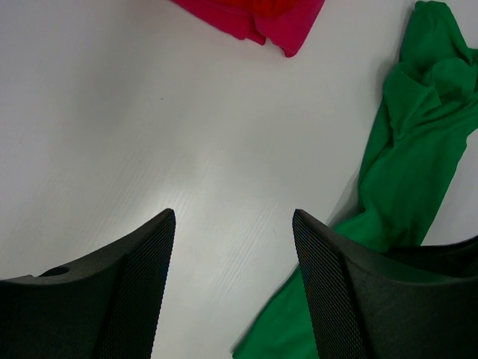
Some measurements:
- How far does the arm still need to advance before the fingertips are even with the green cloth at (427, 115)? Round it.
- 23 cm
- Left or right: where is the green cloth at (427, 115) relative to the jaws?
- Right
